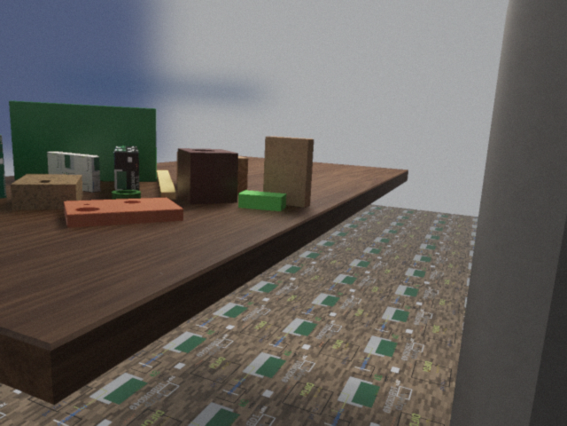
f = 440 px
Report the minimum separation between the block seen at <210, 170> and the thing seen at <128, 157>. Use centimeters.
4.9
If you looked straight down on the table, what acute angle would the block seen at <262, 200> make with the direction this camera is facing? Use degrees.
78
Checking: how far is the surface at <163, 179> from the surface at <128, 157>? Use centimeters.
12.9
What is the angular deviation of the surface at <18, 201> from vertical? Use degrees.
0
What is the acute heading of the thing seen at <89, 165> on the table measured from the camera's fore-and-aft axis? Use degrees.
65
